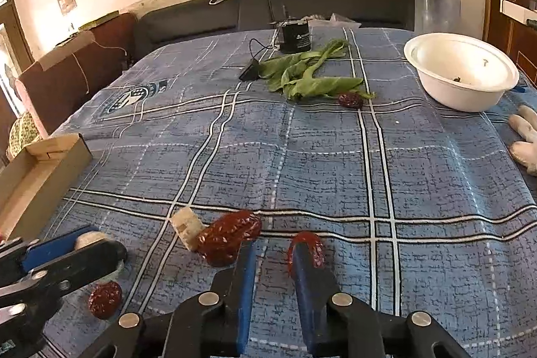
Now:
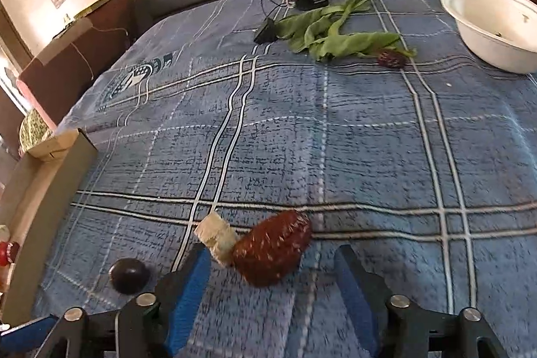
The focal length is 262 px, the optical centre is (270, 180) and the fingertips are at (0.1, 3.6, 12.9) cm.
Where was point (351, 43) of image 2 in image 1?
[318, 86]
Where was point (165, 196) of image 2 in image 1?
[149, 197]
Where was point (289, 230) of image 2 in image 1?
[242, 222]
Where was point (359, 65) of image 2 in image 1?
[322, 104]
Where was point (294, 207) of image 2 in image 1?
[250, 211]
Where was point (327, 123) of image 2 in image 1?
[286, 149]
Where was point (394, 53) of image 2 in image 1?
[354, 95]
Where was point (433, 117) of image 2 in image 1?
[376, 147]
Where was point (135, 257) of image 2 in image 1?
[118, 242]
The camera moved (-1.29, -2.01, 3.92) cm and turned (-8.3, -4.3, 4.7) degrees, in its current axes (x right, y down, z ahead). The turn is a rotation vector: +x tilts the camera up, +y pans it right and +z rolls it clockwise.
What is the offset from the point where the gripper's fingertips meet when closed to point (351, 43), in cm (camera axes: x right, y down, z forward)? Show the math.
Same point in image 1: (318, 86)
Lens distortion: too large to triangulate
Depth ≈ 21.4 cm
Right of the camera ≈ 7.6 cm
Down from the camera ≈ -13.0 cm
Offset = (right, down, depth) − fingertips = (7.6, -13.0, 21.4) − (0.1, 3.6, 12.9) = (7.5, -16.6, 8.5) cm
Between the fingers? no
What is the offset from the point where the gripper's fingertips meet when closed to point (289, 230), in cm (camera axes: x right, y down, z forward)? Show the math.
Same point in image 1: (242, 222)
Lens distortion: small
Corrected for the turn = (242, 222) rotated by (8.3, 4.3, -4.7) degrees = (264, 185)
Disparity in y = 185 − 230 = -45 px
Pixels from centre = 185 − 180 = 5 px
Depth = (focal length × move down − pixels from centre × move ahead) ÷ disparity = (262 × (-2.01) − 5 × 3.92) ÷ (-45) = (-526.62 − 19.6) ÷ (-45) = -546.22 ÷ (-45) = 12.1 cm
Right of the camera = (x − centre x) × depth ÷ focal length = (289 − 270) × 12.1 ÷ 262 = 0.9 cm
Down from the camera = (y − centre y) × depth ÷ focal length = (230 − 180) × 12.1 ÷ 262 = 2.3 cm
Offset = (right, down, depth) − fingertips = (0.9, 2.3, 12.1) − (0.1, 3.6, 12.9) = (0.8, -1.3, -0.8) cm
Between the fingers? maybe
